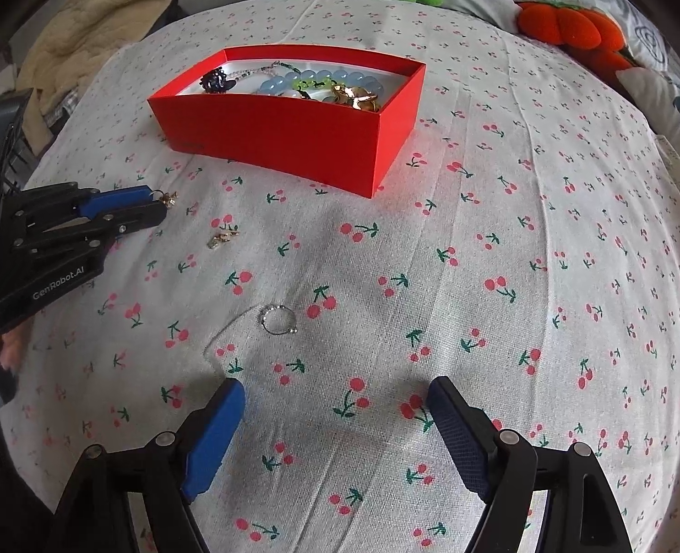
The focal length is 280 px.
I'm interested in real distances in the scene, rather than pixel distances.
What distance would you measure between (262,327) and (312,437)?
0.178 ft

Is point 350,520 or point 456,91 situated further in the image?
point 456,91

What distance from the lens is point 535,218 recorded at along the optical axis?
14.7cm

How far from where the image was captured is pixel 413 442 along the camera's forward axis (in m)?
0.096

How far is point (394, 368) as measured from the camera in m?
0.112

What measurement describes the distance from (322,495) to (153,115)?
0.343 metres

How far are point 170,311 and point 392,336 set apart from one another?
11.3 centimetres

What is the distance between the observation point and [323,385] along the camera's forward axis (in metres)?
0.109

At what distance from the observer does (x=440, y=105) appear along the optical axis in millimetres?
198

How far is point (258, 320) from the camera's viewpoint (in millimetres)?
126

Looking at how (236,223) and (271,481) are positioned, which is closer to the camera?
(271,481)

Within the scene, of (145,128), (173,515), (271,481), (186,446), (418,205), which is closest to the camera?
(173,515)

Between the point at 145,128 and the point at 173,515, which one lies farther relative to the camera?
the point at 145,128

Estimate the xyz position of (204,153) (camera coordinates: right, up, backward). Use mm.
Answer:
(-99, 94, -179)

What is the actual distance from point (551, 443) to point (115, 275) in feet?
0.878

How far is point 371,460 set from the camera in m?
0.093

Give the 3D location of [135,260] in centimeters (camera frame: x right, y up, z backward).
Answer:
(-12.9, 1.4, -14.5)

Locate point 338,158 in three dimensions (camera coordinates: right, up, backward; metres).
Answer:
(-0.001, 0.062, -0.139)

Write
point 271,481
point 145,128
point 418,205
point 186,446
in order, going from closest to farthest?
point 186,446 < point 271,481 < point 418,205 < point 145,128

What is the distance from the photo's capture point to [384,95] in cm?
14.4

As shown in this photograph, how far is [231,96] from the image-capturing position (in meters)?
0.124

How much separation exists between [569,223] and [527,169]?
0.168 ft
